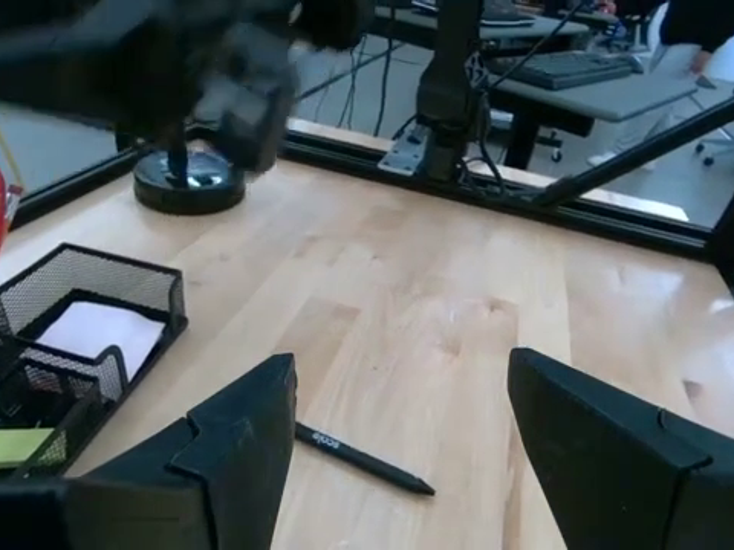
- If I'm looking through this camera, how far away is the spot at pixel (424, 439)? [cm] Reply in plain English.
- The estimated depth of the spot at pixel (424, 439) from the camera is 33.7 cm.
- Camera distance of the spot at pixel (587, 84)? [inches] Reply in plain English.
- The spot at pixel (587, 84) lies at roughly 43.3 in from the camera.
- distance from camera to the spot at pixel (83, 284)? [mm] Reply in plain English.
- Relative to the camera, the spot at pixel (83, 284) sits at a depth of 396 mm.
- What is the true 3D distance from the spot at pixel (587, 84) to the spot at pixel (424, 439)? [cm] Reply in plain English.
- Taking depth into account, the spot at pixel (587, 84) and the spot at pixel (424, 439) are 103.1 cm apart.
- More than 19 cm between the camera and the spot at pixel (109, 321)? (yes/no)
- yes
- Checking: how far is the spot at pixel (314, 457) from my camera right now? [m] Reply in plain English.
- The spot at pixel (314, 457) sits 0.313 m from the camera.
